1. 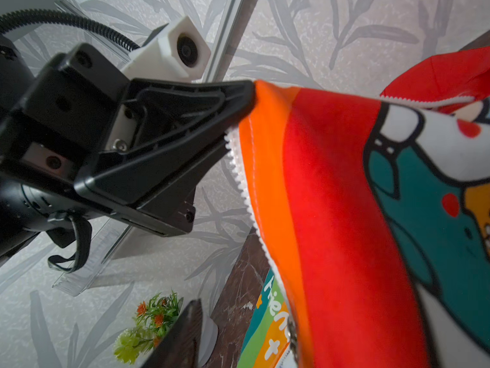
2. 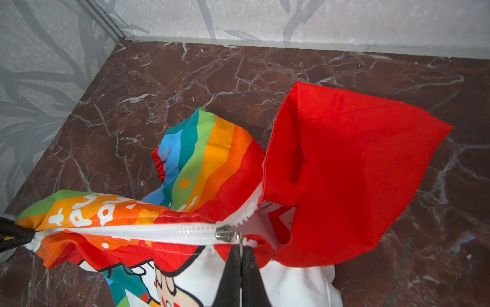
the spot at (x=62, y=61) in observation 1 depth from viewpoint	11.0 centimeters.
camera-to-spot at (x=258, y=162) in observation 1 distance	8.7 centimeters.
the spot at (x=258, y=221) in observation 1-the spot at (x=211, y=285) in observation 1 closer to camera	The spot at (x=258, y=221) in observation 1.
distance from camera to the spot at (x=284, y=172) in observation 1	8.0 centimeters.
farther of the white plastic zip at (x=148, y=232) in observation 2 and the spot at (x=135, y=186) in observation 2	The spot at (x=135, y=186) in observation 2.
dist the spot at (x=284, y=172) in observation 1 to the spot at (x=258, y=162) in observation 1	1.2 centimeters.
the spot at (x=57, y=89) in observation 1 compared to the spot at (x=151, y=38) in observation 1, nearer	The spot at (x=57, y=89) in observation 1.
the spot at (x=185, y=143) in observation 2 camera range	29.2 centimeters.
